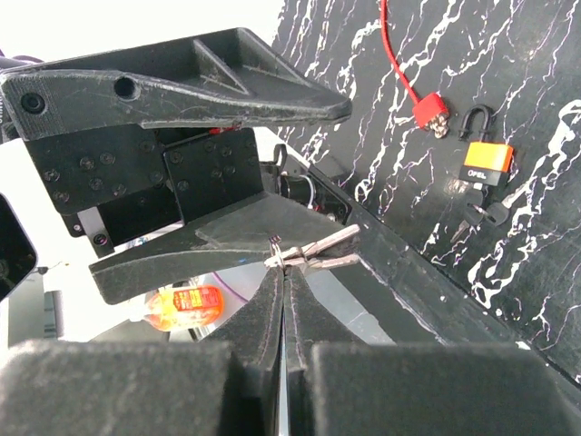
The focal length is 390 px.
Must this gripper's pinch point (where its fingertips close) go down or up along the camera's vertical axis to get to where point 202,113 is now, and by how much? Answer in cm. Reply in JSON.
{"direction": "up", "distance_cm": 5.7}

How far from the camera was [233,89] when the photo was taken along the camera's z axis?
0.497ft

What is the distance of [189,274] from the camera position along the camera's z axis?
183 millimetres

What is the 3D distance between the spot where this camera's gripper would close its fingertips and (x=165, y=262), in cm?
5.6

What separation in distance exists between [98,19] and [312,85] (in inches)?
26.41

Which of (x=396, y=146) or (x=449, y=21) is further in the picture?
(x=396, y=146)

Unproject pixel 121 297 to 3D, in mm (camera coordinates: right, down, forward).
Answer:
(-80, 37, 184)

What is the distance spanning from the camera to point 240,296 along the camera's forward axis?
2.855 ft

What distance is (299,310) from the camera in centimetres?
9.6

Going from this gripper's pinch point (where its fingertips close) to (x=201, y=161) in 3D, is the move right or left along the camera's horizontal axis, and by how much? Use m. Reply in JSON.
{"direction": "left", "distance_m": 0.036}

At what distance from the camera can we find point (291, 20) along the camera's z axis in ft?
2.370

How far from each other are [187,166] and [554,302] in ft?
1.187

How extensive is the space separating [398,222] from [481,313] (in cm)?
15.1

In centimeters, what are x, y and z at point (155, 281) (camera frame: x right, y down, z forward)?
(-6.3, 3.0, 18.3)

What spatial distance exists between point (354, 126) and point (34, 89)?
496 mm

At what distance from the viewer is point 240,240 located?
0.576ft

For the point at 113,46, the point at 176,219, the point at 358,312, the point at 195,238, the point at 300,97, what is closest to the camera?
the point at 300,97

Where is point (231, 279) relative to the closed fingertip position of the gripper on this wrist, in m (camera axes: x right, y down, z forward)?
(-0.128, 0.122, 0.755)

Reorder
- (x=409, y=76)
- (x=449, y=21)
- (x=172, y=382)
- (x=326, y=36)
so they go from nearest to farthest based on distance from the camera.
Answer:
(x=172, y=382) → (x=449, y=21) → (x=409, y=76) → (x=326, y=36)

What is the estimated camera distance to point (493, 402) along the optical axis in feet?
0.100

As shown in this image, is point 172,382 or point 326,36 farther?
point 326,36

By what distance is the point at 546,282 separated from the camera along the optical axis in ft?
1.225

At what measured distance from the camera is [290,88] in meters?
0.148

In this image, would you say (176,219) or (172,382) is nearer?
(172,382)

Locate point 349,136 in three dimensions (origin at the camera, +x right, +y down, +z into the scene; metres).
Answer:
(0.088, -0.123, 0.597)

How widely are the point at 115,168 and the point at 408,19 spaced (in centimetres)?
46.9

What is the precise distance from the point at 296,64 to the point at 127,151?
592 millimetres
